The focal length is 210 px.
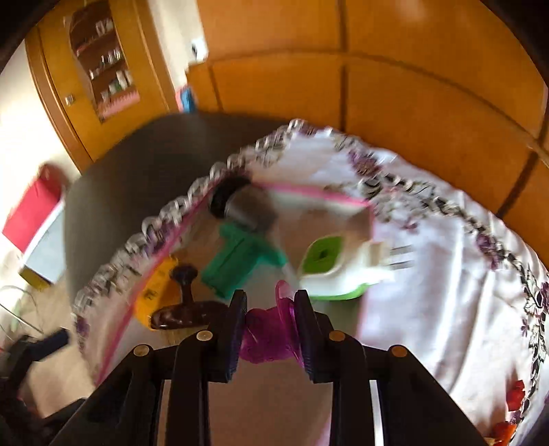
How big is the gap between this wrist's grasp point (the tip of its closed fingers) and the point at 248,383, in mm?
84

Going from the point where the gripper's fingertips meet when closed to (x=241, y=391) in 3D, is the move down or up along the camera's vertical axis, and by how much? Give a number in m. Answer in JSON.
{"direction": "down", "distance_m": 0.088}

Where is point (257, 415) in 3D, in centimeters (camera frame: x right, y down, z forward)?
(-1.0, 14.0, 12.5)

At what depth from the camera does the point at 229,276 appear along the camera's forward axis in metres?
0.175

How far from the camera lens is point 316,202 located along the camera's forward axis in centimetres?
23.0

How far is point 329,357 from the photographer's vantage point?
0.239 feet

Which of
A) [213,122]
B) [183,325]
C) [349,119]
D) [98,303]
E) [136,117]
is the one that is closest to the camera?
[183,325]

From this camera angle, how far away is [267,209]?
20.1 centimetres

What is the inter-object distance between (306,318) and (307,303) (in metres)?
0.012

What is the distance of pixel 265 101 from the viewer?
1.480 ft

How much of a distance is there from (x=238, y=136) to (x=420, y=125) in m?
0.360

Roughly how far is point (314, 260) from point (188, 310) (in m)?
0.104

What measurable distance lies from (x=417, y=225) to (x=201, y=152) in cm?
40.0

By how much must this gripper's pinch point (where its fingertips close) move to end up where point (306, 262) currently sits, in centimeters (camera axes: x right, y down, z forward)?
(2.8, -1.8, 3.6)

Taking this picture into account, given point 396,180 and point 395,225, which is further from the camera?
point 396,180

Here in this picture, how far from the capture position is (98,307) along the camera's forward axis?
0.662 ft

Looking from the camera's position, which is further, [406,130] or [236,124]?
[236,124]

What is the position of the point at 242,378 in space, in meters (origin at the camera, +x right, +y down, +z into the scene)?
(-0.023, 0.114, 0.146)

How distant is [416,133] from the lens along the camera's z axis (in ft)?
0.903

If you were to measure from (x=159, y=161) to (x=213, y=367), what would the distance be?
1.544ft

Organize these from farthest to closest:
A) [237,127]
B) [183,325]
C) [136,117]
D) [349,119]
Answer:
[136,117] > [237,127] > [349,119] > [183,325]

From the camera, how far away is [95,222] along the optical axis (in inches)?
12.75

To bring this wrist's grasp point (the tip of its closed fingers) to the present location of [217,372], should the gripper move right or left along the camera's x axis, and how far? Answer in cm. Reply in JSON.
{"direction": "left", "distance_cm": 2.1}

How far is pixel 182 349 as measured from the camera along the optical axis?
0.224 ft

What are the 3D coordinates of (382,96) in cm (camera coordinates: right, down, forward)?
(19.9, -25.3, 27.1)

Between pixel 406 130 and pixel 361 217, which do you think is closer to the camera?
pixel 361 217

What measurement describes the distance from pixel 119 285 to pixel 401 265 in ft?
1.101
